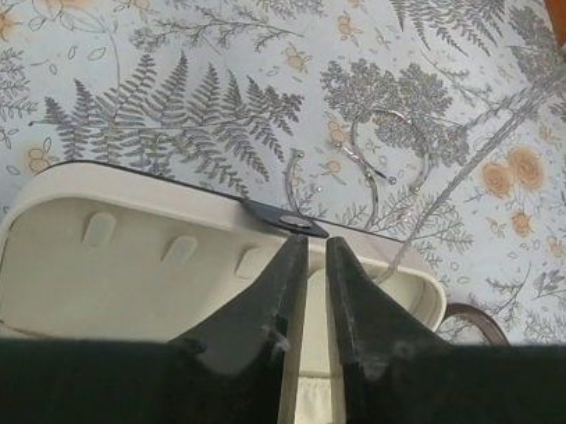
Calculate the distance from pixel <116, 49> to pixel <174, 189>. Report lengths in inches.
~6.9 inches.
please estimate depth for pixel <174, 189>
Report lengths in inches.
~7.0 inches.
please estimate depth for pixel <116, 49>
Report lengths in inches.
~12.5 inches.
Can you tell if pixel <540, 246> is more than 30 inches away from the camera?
No.
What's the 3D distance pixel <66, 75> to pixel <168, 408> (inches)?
~11.7 inches.
